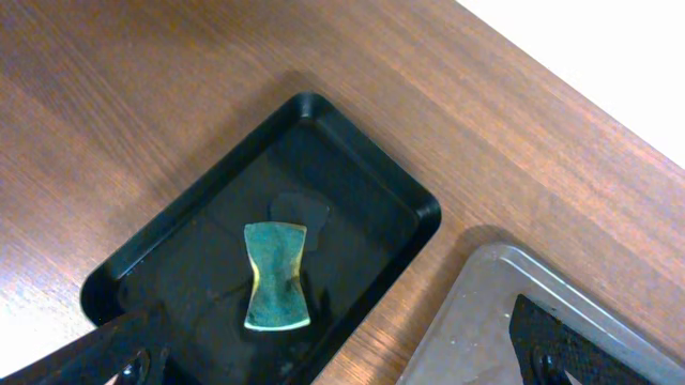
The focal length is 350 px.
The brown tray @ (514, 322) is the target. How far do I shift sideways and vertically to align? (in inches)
1.9 to the right, then 0.1 down
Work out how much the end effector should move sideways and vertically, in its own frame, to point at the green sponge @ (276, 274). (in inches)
2.3 to the left, then 4.9 down
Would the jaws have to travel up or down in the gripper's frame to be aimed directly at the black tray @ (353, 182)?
down
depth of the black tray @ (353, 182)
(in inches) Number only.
14.4
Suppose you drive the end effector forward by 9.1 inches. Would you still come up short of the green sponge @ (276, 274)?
no
